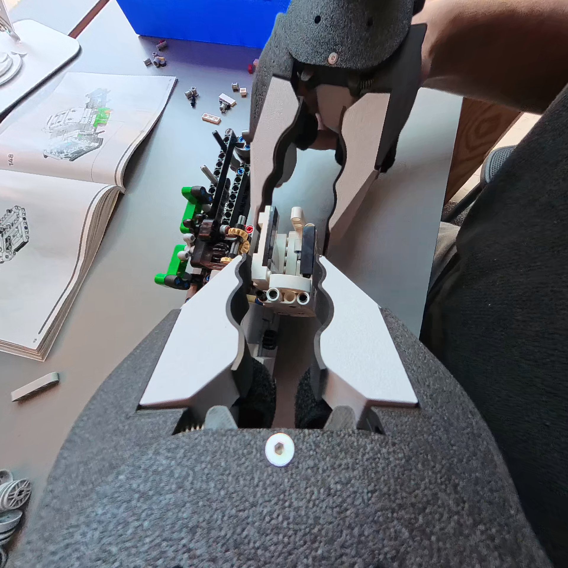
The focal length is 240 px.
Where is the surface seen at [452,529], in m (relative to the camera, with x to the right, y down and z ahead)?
(0.028, 0.041, 0.040)

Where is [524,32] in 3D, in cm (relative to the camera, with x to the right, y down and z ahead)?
(17.8, -18.6, 17.6)

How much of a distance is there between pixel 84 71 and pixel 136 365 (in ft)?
1.665

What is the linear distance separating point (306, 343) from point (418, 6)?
225 millimetres

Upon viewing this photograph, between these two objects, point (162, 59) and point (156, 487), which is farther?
point (162, 59)

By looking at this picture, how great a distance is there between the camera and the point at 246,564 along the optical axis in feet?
0.120

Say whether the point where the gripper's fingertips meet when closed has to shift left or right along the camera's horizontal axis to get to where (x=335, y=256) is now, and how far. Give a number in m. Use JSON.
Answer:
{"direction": "right", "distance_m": 0.050}

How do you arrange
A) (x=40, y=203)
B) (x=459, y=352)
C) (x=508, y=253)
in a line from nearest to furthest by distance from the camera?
(x=508, y=253) < (x=459, y=352) < (x=40, y=203)

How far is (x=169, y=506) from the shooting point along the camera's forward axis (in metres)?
0.042

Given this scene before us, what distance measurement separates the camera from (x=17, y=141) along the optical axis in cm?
29.0

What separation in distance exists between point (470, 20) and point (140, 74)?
0.397 metres

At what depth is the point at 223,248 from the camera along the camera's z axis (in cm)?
15.4

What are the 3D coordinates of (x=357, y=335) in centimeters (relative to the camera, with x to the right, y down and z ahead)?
(2.5, 1.8, 8.3)

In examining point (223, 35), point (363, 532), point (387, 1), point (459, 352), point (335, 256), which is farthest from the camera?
point (223, 35)

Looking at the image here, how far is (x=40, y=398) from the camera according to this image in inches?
8.33

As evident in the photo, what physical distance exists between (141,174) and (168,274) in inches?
7.91

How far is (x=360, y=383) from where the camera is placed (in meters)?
0.067

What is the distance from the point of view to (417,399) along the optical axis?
0.064 metres

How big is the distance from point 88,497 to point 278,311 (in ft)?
0.416

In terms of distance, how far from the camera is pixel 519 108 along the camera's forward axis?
22.5 centimetres

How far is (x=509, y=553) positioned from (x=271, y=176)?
0.184m

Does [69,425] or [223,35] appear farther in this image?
[223,35]

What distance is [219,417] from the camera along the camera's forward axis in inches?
2.29

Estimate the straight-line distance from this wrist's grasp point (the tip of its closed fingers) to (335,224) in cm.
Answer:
4.4

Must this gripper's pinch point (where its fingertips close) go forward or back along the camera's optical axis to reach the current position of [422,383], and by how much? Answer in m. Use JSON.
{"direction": "back", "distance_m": 0.085}

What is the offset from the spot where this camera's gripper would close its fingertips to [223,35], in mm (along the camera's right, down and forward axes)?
(-85, -336, 183)

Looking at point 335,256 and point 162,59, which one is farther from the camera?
point 162,59
